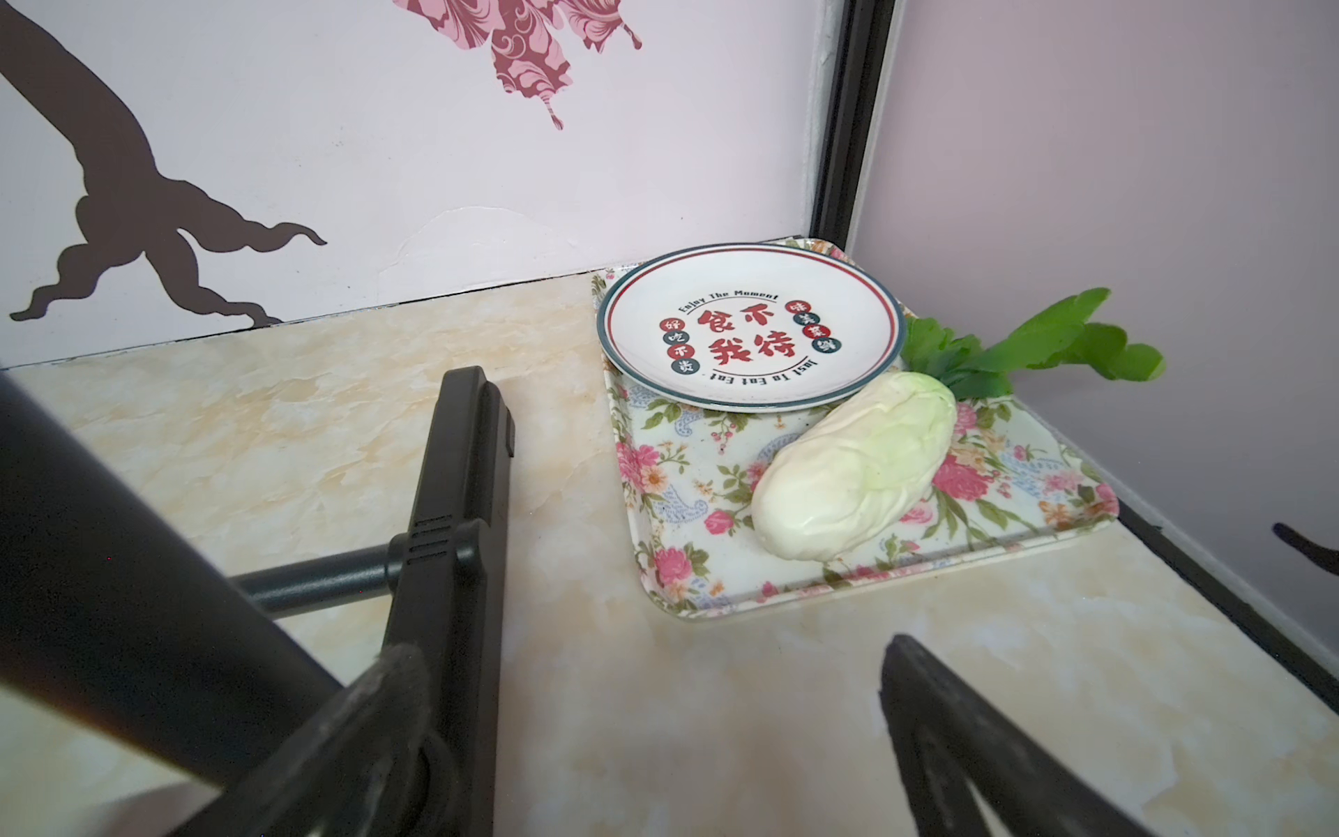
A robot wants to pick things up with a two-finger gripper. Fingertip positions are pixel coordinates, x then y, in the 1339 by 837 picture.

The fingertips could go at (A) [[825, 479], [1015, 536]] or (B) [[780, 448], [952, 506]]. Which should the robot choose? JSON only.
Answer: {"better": "B", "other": "finger_hits_object"}

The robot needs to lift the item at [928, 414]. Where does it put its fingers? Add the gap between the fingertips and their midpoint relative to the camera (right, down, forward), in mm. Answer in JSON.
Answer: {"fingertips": [[787, 438], [935, 545]], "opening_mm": 85, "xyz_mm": [102, 39, 238]}

